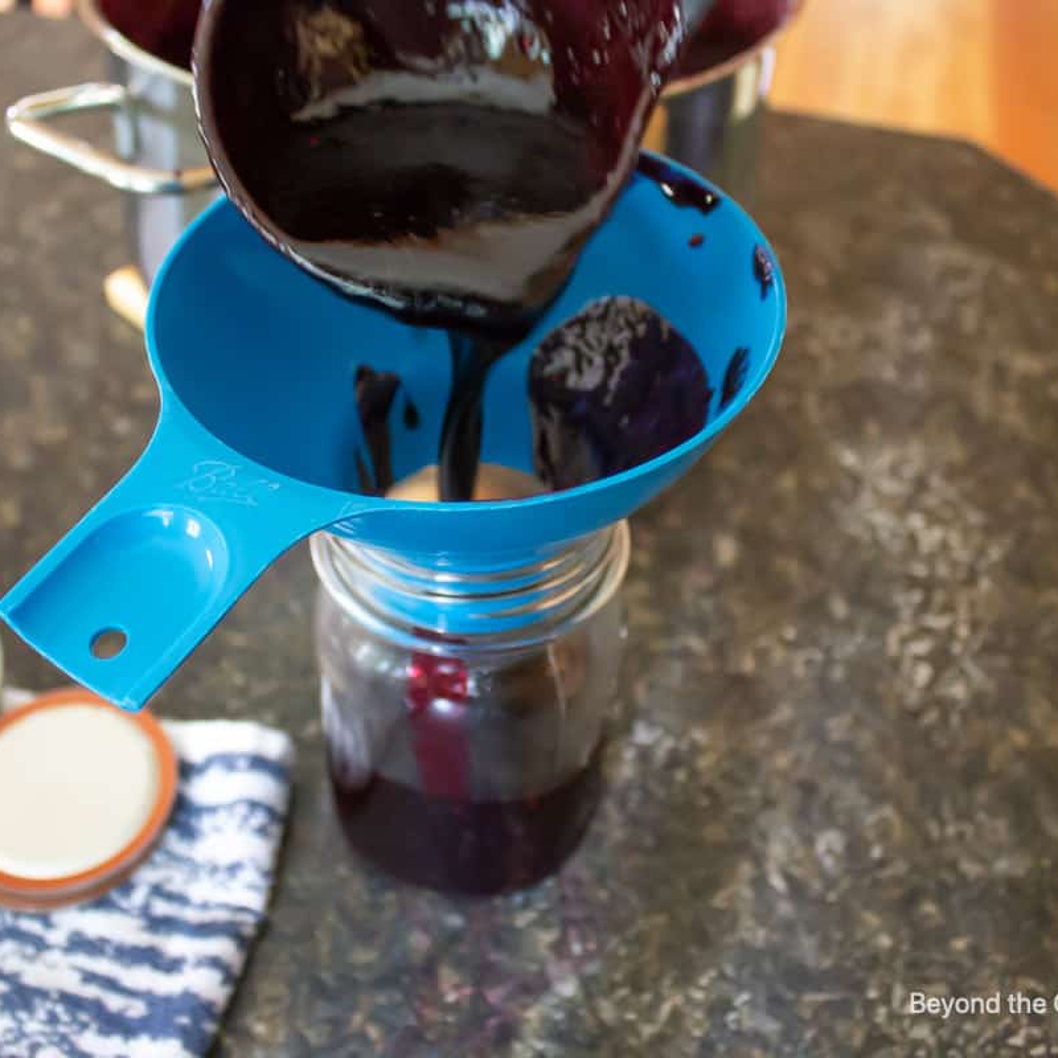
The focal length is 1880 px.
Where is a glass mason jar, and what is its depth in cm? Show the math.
Pixel: (470, 706)
Opposite edges: (447, 890), (486, 564)
Apparent span = sqrt((486 - 447)**2 + (890 - 564)**2) = 328 px
Physical span ~ 8.6 cm
Depth = focal length * physical span / apparent span = 1880 * 8.6 / 328 = 49.3 cm
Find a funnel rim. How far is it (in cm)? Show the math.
Pixel: (487, 508)
Opposite edges: (163, 394), (769, 374)
Apparent span = sqrt((769 - 163)**2 + (394 - 374)**2) = 606 px
Physical span ~ 12.6 cm
Depth = focal length * physical span / apparent span = 1880 * 12.6 / 606 = 39.1 cm
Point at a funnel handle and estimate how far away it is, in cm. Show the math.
Pixel: (162, 562)
Opposite edges: (44, 653), (279, 476)
Apparent span = sqrt((279 - 44)**2 + (653 - 476)**2) = 294 px
Physical span ~ 5.9 cm
Depth = focal length * physical span / apparent span = 1880 * 5.9 / 294 = 37.7 cm
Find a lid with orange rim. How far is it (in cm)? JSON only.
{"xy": [57, 800], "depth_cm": 50.3}
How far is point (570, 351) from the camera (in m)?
0.50
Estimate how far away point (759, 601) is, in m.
0.58
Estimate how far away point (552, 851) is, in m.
0.51
